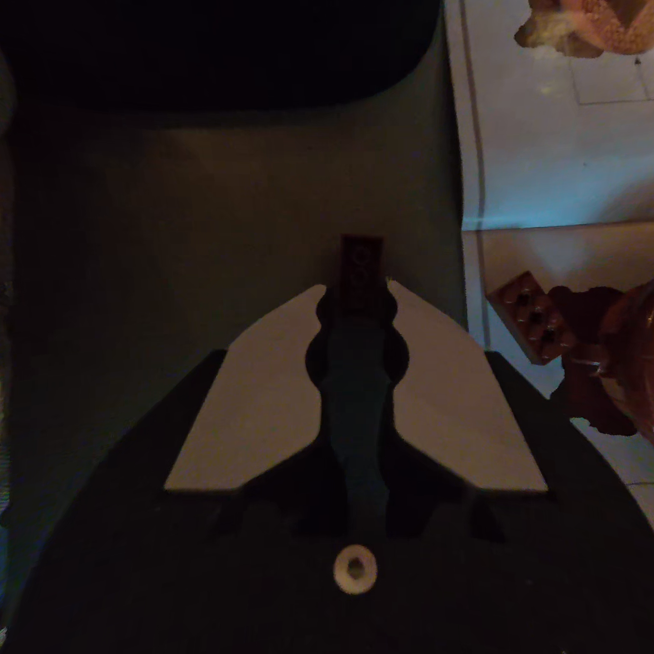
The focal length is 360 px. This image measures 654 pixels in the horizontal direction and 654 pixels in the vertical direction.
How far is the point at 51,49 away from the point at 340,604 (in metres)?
0.21

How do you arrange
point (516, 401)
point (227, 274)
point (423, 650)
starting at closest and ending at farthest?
point (423, 650)
point (516, 401)
point (227, 274)

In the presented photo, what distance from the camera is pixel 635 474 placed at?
129 mm

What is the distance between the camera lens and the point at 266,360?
9.3 cm

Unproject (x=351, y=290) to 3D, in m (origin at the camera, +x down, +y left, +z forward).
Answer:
(-0.015, -0.010, 0.141)

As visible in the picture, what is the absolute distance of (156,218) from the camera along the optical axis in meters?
0.15

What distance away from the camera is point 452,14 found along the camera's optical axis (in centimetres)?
14.6

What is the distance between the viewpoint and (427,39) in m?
0.14

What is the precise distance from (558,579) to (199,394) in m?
0.07

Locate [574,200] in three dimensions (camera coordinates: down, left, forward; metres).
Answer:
(-0.050, -0.098, 0.134)

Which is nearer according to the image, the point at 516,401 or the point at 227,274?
the point at 516,401

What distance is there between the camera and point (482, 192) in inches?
5.34

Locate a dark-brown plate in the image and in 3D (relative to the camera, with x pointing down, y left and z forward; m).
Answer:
(361, 268), at (-0.023, -0.014, 0.140)

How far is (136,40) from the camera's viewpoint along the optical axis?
0.15 m

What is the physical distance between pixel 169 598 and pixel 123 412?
0.387 ft

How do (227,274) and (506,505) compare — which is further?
(227,274)

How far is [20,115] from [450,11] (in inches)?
7.36

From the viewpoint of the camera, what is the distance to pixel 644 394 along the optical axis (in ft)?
0.35
